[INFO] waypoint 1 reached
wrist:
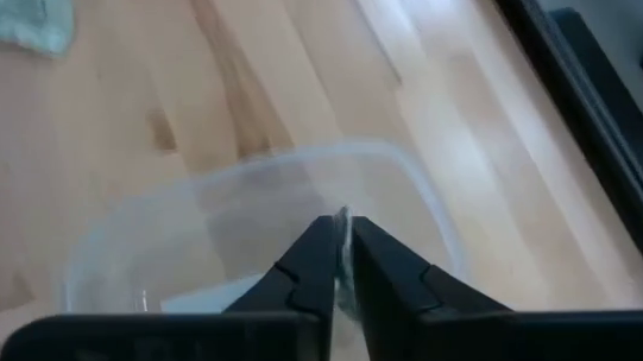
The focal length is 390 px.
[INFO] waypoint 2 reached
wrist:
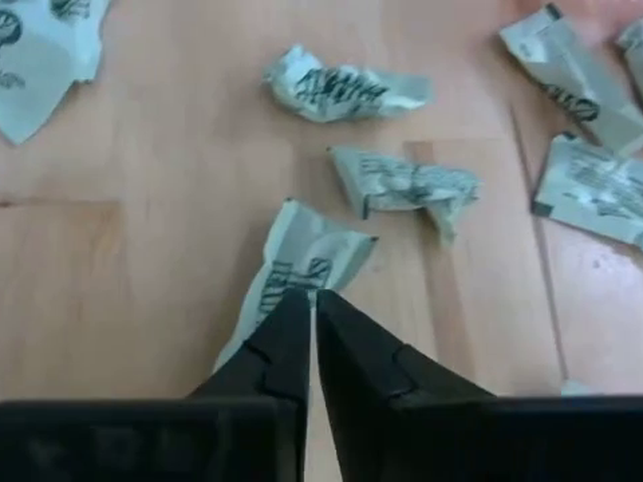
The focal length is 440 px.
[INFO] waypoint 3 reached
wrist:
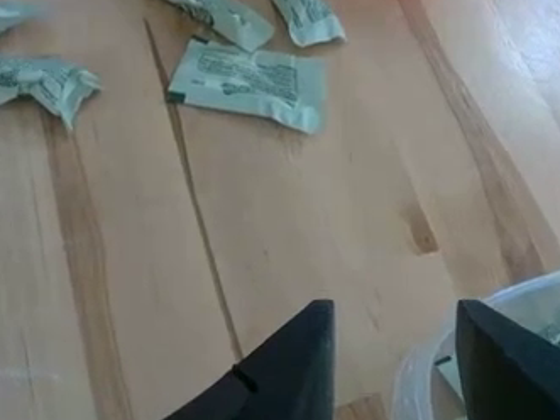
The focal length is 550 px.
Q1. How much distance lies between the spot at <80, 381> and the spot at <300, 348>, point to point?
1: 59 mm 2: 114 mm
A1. 2

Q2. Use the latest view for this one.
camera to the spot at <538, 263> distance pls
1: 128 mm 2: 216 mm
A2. 2

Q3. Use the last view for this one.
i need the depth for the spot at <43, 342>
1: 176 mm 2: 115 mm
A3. 1

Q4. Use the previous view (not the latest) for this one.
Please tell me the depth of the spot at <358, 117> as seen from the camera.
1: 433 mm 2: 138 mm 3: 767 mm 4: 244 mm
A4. 2

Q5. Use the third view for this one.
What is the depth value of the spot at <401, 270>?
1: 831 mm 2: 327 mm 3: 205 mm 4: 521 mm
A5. 3

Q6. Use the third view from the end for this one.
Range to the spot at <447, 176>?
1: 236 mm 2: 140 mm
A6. 1

